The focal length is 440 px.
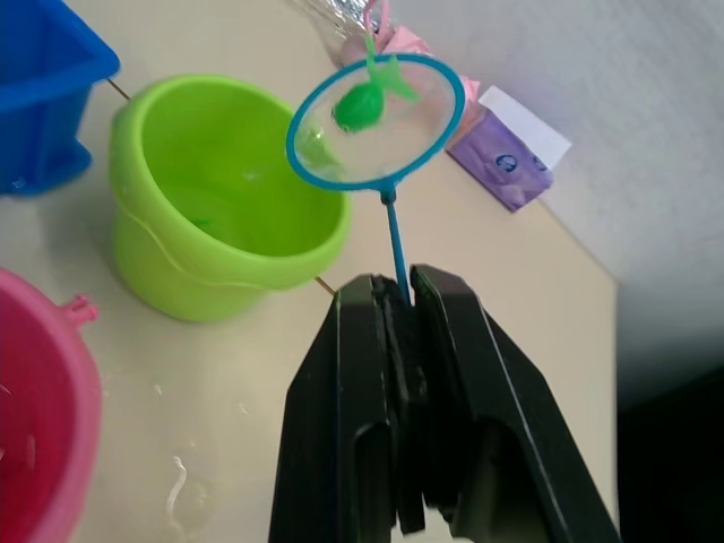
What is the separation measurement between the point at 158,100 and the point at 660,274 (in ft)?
2.197

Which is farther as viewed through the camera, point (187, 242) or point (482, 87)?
point (482, 87)

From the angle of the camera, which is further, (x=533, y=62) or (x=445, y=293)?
(x=533, y=62)

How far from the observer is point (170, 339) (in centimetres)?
23.4

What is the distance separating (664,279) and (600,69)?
1.022 ft

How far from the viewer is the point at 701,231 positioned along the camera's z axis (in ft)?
1.862

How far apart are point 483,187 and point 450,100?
16.17 inches

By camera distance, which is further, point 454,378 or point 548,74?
point 548,74

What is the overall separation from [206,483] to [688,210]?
0.629 m

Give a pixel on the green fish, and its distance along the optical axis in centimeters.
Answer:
(362,104), 17.7 centimeters

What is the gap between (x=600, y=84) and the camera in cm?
52.3

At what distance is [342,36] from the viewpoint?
20.94 inches

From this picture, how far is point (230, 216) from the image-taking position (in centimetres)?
27.0

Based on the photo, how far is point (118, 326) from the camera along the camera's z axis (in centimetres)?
22.3

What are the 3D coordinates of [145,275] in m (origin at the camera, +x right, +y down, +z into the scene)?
(-0.106, 0.004, 0.216)

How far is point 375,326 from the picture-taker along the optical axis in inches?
2.69

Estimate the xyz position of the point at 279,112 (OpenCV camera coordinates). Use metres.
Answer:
(-0.043, -0.081, 0.229)

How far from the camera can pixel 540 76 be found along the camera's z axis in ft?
1.782
